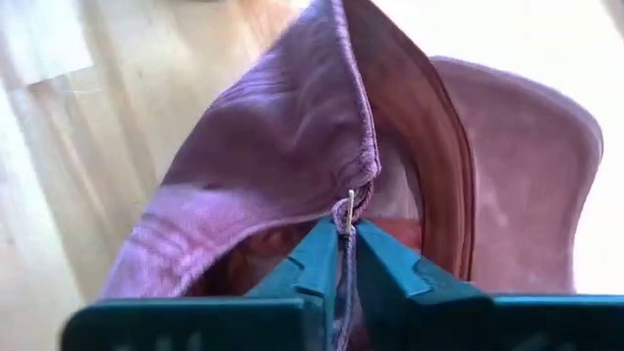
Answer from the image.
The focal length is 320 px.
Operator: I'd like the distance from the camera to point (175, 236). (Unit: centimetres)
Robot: 12.6 centimetres
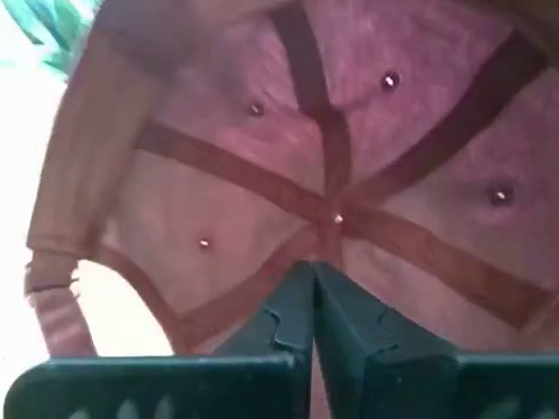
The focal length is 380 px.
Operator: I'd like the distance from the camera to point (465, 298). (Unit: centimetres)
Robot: 14.3 centimetres
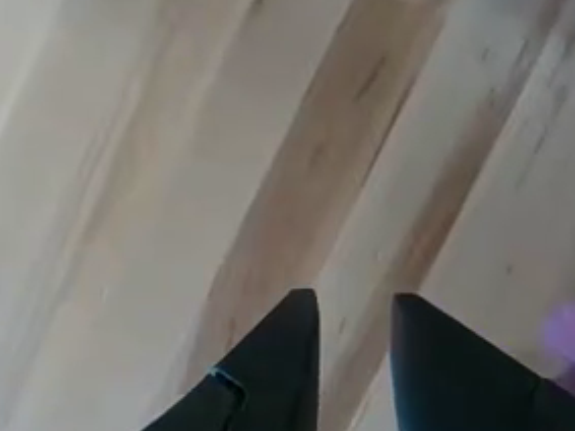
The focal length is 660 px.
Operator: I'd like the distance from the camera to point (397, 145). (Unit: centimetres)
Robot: 30.0 centimetres
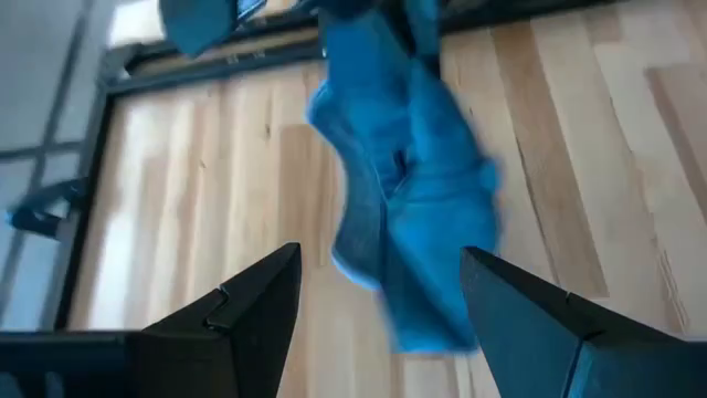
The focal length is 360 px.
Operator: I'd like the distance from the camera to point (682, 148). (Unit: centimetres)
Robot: 31.9 centimetres
